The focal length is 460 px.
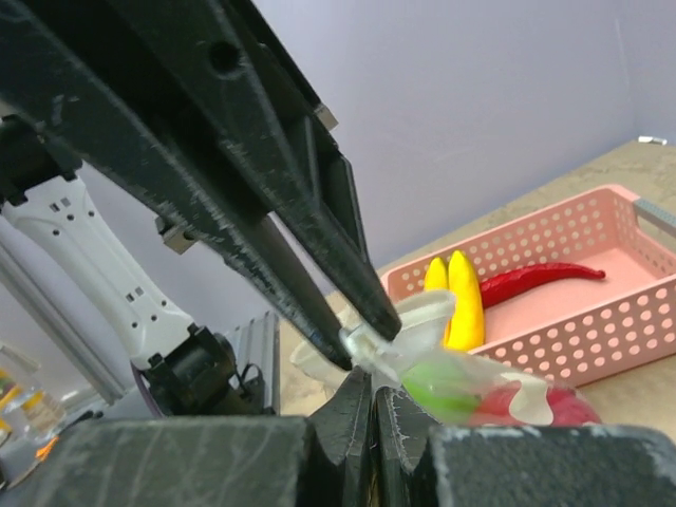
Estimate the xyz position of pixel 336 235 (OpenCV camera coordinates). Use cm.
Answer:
(0.0, -0.5, 11.9)

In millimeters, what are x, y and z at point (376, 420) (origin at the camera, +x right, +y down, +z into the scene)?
(8, 35, 94)

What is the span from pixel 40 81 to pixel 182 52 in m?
0.033

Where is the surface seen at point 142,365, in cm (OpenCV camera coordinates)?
(-19.6, 11.4, 47.9)

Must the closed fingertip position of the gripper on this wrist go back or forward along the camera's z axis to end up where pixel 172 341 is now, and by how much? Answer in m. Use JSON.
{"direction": "forward", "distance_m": 0.345}

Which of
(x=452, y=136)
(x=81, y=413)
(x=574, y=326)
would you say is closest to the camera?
(x=574, y=326)

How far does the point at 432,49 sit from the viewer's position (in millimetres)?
718

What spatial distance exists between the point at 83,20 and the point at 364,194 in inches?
26.71

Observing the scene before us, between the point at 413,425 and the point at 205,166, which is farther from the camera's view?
the point at 205,166

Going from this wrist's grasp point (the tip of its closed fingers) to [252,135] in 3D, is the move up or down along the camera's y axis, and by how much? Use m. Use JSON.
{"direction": "up", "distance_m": 0.067}

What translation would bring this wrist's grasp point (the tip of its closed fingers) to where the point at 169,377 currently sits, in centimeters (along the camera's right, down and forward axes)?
(-18.0, 8.8, 33.2)

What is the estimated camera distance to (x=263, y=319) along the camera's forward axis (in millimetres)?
826

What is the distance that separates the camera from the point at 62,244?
1.476 feet

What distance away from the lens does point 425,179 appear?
0.784 metres

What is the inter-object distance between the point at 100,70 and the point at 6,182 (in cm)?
38.0

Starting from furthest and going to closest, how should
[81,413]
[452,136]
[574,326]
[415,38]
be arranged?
[81,413] > [452,136] > [415,38] > [574,326]

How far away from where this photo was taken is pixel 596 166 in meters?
0.751

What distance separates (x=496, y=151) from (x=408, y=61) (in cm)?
21.6

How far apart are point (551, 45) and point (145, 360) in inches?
29.72

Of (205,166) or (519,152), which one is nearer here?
(205,166)

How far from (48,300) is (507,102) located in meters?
0.816

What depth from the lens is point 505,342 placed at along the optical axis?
14.31 inches

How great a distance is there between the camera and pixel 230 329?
0.841 meters

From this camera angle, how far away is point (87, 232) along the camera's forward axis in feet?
1.511

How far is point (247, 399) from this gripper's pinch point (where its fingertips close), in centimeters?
49.8

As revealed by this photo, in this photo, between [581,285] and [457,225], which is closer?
[581,285]

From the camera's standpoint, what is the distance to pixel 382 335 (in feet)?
0.401
